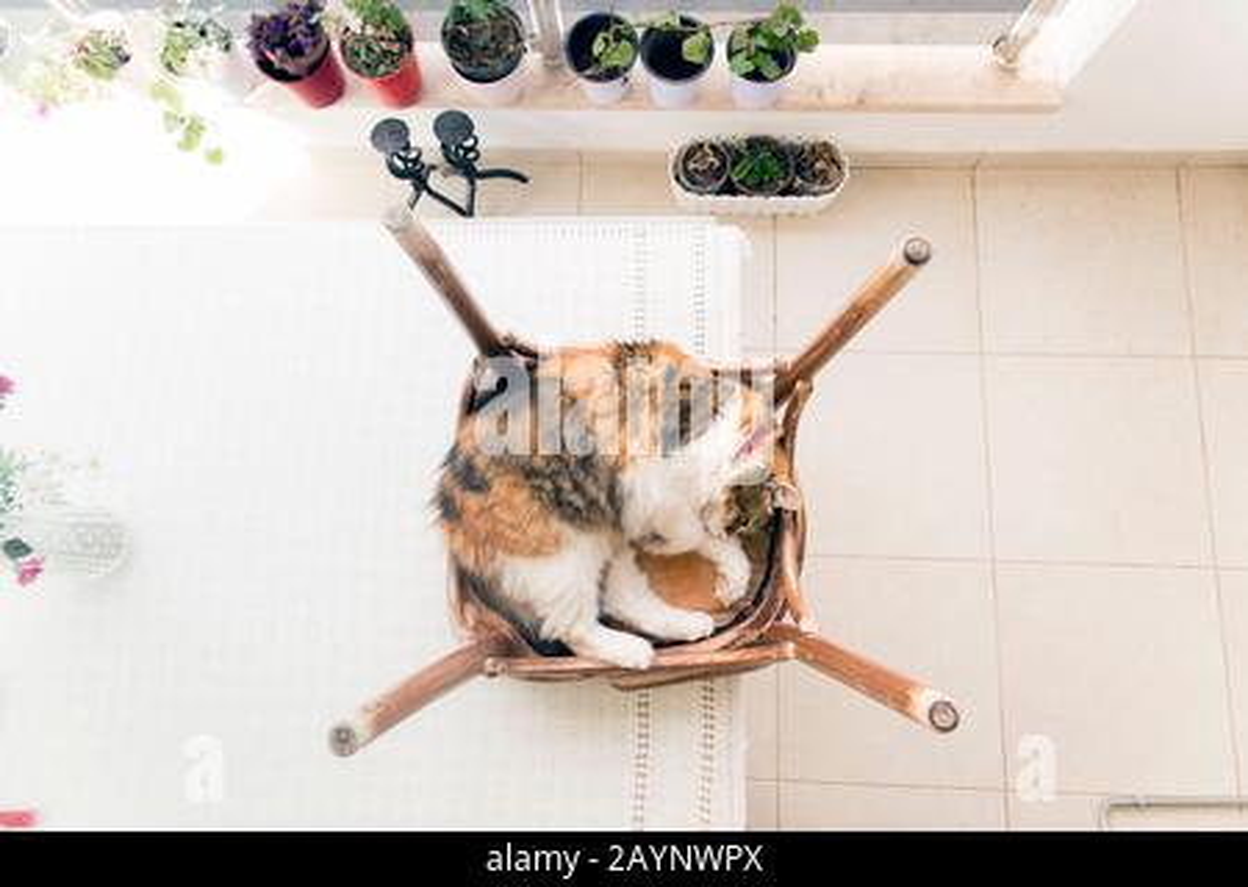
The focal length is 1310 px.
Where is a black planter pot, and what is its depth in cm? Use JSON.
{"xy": [672, 65], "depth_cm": 195.2}
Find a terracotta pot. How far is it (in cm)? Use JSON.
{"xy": [312, 81], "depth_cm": 196.8}
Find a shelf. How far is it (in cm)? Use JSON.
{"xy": [802, 95], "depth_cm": 201.3}
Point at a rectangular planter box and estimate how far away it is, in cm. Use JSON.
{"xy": [755, 200], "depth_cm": 215.6}
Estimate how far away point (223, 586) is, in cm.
152.7
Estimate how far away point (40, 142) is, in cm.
231.6
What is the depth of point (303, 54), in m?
1.920
